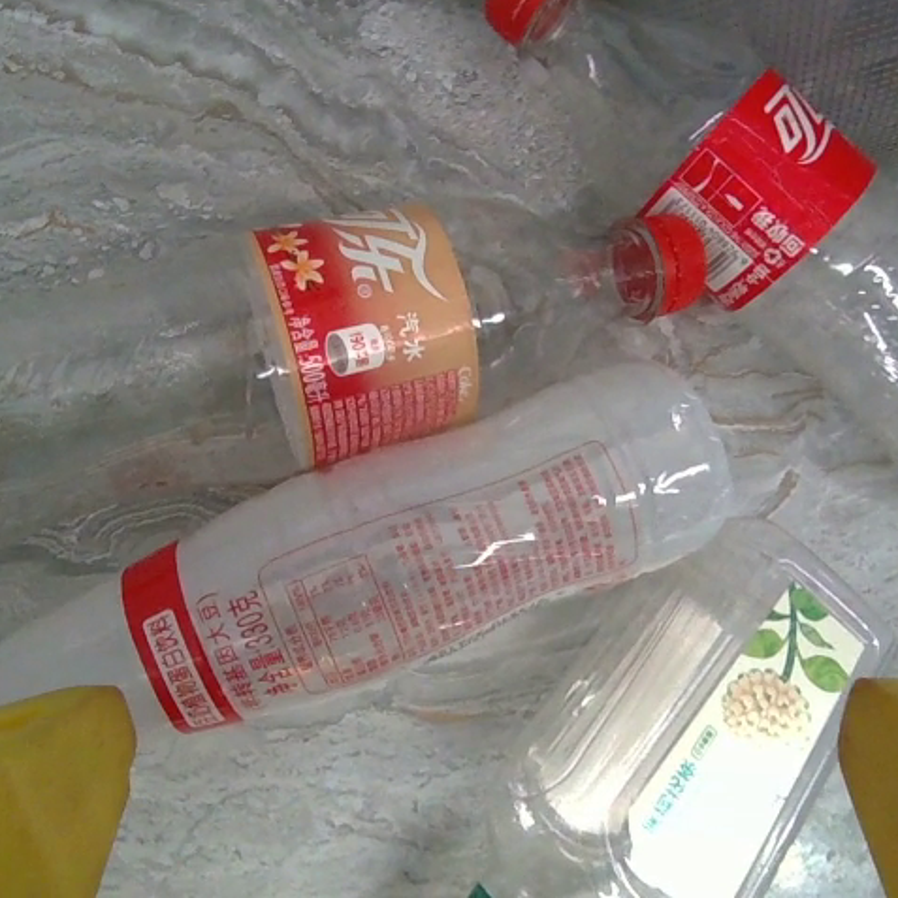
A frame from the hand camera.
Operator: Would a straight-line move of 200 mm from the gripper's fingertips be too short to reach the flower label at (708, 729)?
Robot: no
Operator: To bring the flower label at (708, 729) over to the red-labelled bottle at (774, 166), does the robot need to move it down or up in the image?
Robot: up
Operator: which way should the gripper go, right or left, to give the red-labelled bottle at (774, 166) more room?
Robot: left
